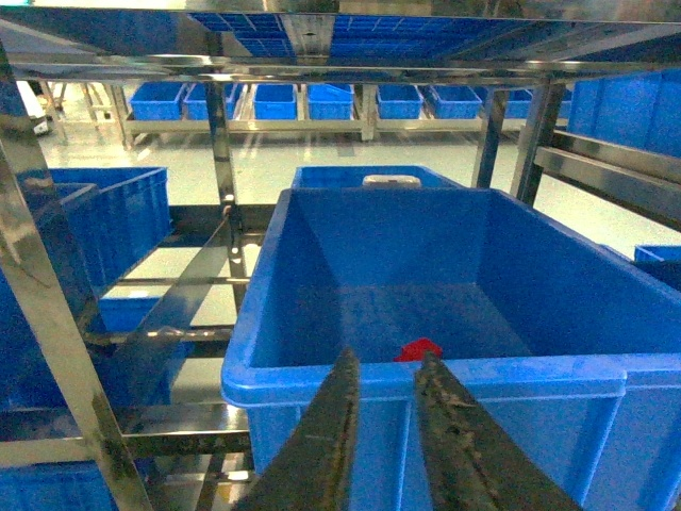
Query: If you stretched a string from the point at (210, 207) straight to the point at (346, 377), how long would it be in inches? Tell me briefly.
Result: About 42.4 in apart.
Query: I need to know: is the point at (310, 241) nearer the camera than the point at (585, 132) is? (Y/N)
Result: Y
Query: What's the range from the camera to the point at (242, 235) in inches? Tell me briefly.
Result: Looks like 43.4 in.
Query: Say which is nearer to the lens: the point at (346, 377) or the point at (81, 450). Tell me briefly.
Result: It looks like the point at (346, 377) is nearer.
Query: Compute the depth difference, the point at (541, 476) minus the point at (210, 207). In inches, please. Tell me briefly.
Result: Looks like -40.1 in.
